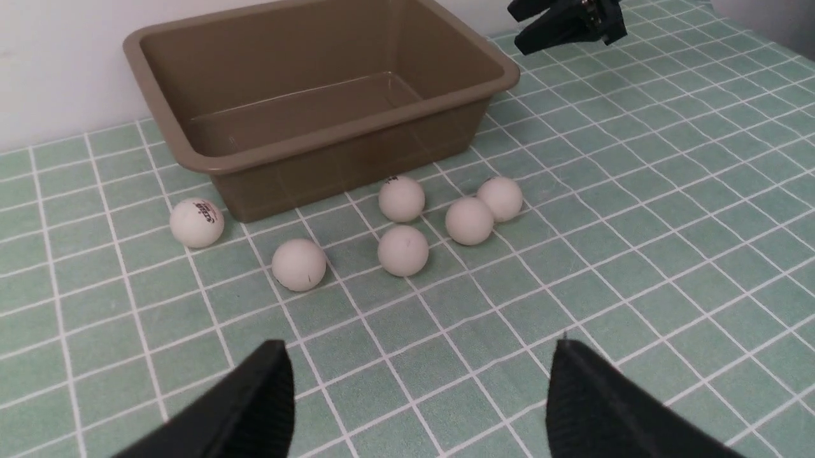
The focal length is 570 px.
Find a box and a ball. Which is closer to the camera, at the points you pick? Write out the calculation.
Box: at (315, 94), depth ≈ 63.6 cm
Ball: at (196, 217), depth ≈ 44.2 cm
Depths: 44.2 < 63.6
Closer to the camera: ball
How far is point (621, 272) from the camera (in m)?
0.48
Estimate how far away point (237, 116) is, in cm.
59.5
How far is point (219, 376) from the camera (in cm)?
38.6
